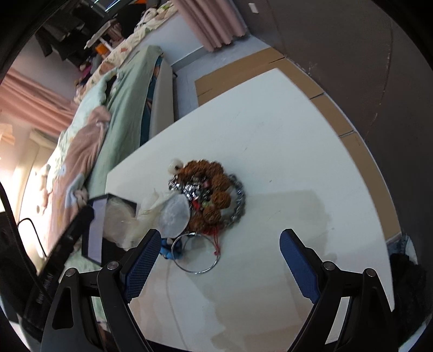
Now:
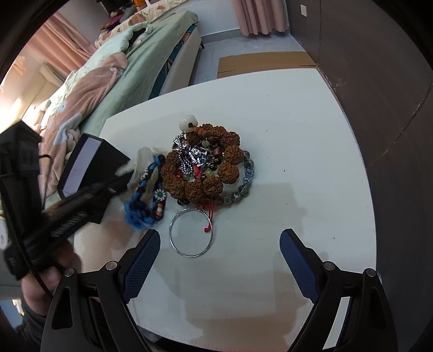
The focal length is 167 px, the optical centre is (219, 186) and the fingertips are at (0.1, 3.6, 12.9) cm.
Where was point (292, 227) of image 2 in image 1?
[291, 227]
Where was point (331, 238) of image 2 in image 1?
[332, 231]
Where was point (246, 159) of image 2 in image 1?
[234, 182]
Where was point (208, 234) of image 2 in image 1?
[217, 255]
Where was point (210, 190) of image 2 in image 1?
[210, 219]
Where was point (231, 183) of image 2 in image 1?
[226, 207]
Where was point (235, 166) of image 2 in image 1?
[224, 192]
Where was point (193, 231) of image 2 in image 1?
[206, 256]
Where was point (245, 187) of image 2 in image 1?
[239, 207]
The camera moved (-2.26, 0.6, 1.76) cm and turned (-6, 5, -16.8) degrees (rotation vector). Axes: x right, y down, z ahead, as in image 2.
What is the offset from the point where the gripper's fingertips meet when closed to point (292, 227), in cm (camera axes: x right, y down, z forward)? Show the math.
Same point in image 1: (291, 227)
Lens distortion: small
Corrected for the turn = (291, 227) rotated by (6, -5, 16.8) degrees = (261, 224)
Shift in x = 261 - 292 = -31 px
Pixels from centre = 261 - 219 = 42 px
Depth = (focal length × move right - pixels from centre × move ahead) / shift = (167 × (-2.26) - 42 × 1.76) / (-31) = (-377.42 - 73.92) / (-31) = -451.34 / (-31) = 14.6 cm
Right of the camera ≈ 7.0 cm
Down from the camera ≈ 3.9 cm
Offset = (right, down, depth) - fingertips = (7.0, 3.9, 14.6) - (0.1, 3.6, 12.9) = (6.9, 0.3, 1.7) cm
Between the fingers? no
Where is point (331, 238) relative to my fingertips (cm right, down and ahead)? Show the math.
Same point in image 1: (332, 231)
Lens distortion: too large to triangulate
Depth ≈ 12.1 cm
Right of the camera ≈ 10.2 cm
Down from the camera ≈ 4.7 cm
Offset = (right, down, depth) - fingertips = (10.2, 4.7, 12.1) - (0.1, 3.6, 12.9) = (10.1, 1.1, -0.8) cm
Between the fingers? no
